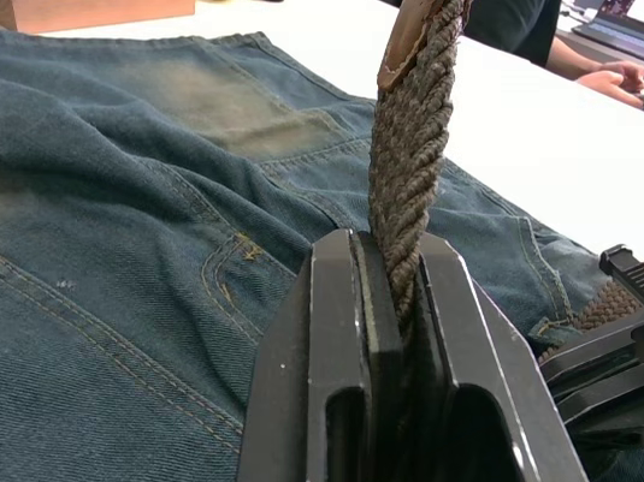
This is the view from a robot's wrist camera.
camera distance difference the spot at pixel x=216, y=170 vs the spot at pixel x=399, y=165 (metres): 0.227
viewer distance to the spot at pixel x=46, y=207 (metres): 0.258
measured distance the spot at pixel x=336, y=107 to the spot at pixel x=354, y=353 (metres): 0.395
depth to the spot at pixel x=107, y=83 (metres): 0.374
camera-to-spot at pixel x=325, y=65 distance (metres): 0.557
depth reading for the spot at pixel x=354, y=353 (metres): 0.060
